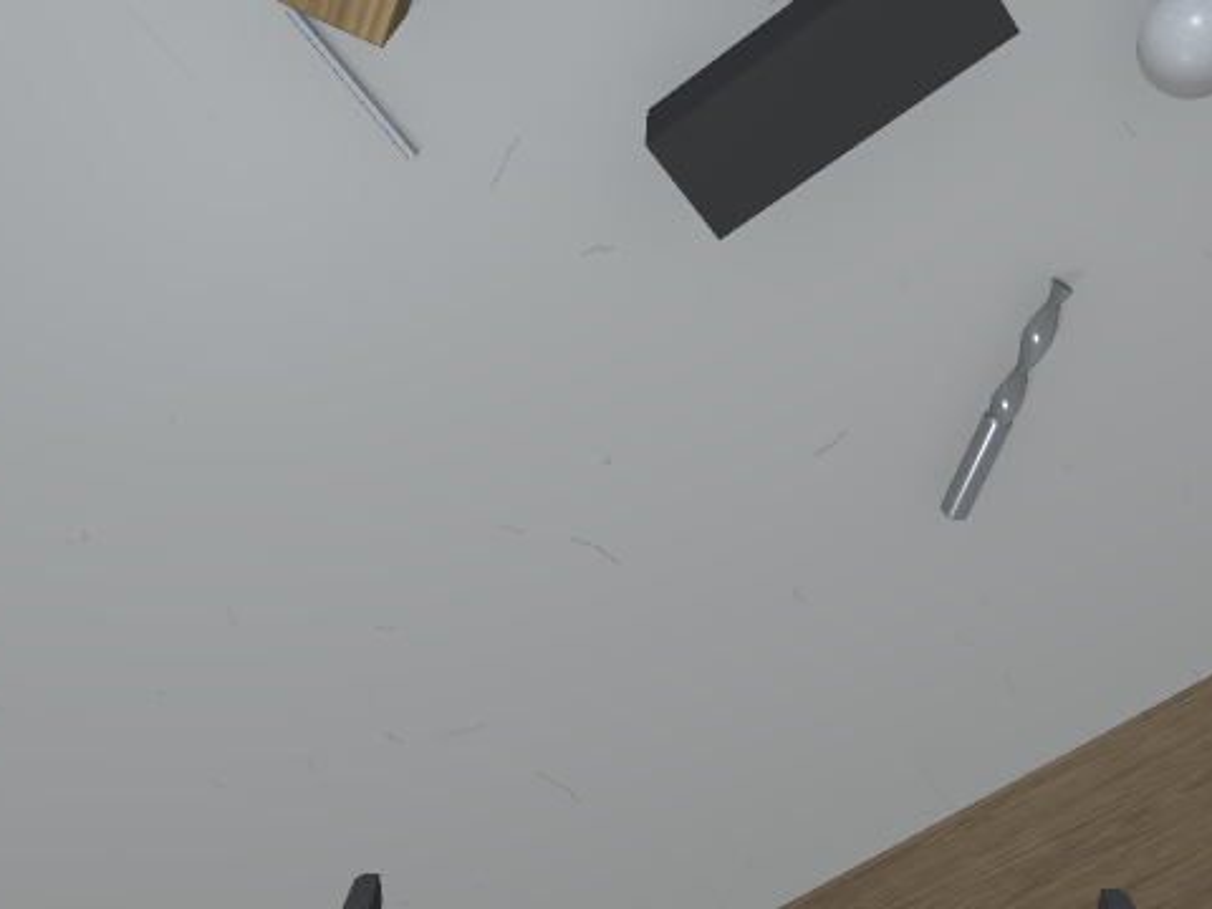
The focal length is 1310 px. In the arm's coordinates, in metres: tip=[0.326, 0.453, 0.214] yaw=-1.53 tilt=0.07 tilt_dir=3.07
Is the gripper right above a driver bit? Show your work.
Driver bit: at (352, 82)
Spot straight below the gripper: (703, 164)
Error right in the image ≈ -0.088 m
Error up in the image ≈ 0.011 m
Image right, in the arm's axes = (cos(yaw), sin(yaw)) = (cos(-1.53), sin(-1.53)) = (0.041, -0.999)
Image up, in the arm's axes = (-sin(yaw), cos(yaw)) = (0.999, 0.041)
Move = error right * image right + error up * image up = -0.088 * (0.041, -0.999) + 0.011 * (0.999, 0.041) = (0.007, 0.088) m
Target = tip + move = (0.326, 0.453) + (0.007, 0.088) = (0.333, 0.541) m
Distance to move = sqrt(0.007^2 + 0.088^2) = 0.088 m
Lined up (within 0.02 m)? 0.088 >= 0.02, so no
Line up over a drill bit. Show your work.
Drill bit: at (1003, 407)
Spot straight below the gripper: (703, 164)
Error right in the image ≈ 0.088 m
Error up in the image ≈ -0.076 m
Image right, in the arm's axes = (cos(yaw), sin(yaw)) = (cos(-1.53), sin(-1.53)) = (0.041, -0.999)
Image up, in the arm's axes = (-sin(yaw), cos(yaw)) = (0.999, 0.041)
Move = error right * image right + error up * image up = 0.088 * (0.041, -0.999) + (-0.076) * (0.999, 0.041) = (-0.072, -0.091) m
Target = tip + move = (0.326, 0.453) + (-0.072, -0.091) = (0.254, 0.362) m
Distance to move = sqrt((-0.072)^2 + (-0.091)^2) = 0.116 m
Already lined up (within 0.02 m)? 0.116 >= 0.02, so no
